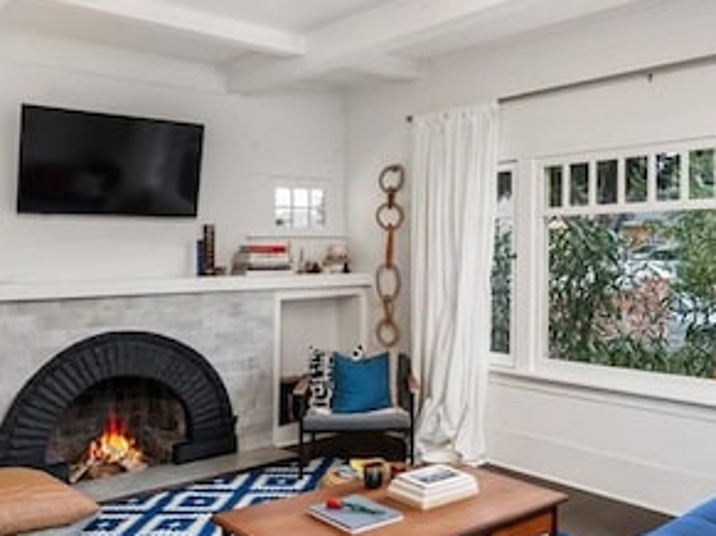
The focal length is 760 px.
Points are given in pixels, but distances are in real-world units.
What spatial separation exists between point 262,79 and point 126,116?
865mm

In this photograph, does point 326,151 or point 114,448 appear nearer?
point 114,448

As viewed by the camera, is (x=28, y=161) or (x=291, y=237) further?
(x=291, y=237)

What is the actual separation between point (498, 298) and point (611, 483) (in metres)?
1.33

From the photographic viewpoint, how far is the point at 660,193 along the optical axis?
3.87 meters

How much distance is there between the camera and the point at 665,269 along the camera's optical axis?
12.9 ft

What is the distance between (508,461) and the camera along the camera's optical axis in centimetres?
463

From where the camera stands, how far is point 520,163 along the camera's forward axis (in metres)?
4.53

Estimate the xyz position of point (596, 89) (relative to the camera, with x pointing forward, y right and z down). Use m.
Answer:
(4.07, 1.33, -0.99)

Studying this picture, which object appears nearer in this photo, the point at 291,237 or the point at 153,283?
the point at 153,283

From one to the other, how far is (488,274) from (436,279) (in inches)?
15.6

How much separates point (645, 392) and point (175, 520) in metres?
2.45

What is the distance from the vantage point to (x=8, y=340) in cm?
426

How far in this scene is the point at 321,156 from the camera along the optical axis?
5729mm

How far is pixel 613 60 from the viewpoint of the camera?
3.92 metres

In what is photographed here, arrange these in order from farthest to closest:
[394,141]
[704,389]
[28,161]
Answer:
[394,141] → [28,161] → [704,389]

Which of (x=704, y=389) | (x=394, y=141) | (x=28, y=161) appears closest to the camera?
(x=704, y=389)

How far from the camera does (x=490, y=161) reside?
4567 millimetres

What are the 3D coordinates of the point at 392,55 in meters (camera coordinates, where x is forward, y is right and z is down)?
(4.82, 0.23, -1.37)

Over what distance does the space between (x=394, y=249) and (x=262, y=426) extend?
5.02 feet

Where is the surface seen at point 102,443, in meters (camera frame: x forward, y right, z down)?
(4.82, -1.53, 1.06)

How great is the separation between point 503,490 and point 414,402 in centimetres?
181

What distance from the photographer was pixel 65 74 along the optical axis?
468 cm
